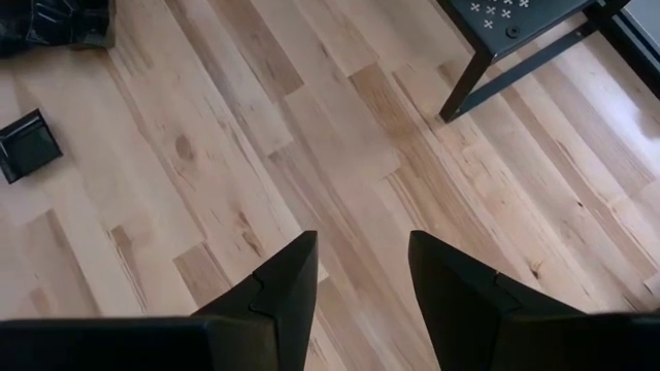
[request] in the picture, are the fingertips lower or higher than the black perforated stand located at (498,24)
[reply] The fingertips are lower in the picture.
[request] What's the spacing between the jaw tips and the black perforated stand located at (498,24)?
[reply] Estimated at 0.214 m.
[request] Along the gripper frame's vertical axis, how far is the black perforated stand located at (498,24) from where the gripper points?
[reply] It's 0.081 m up in the gripper's frame.
